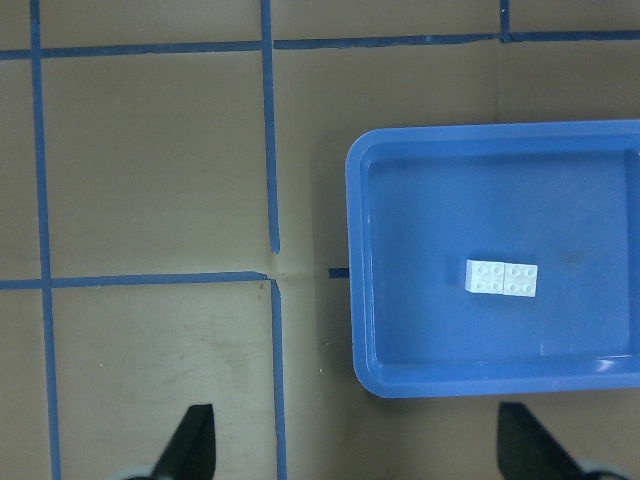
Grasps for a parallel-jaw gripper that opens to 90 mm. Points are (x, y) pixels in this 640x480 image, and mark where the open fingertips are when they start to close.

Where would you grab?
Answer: [[495, 302], [499, 251]]

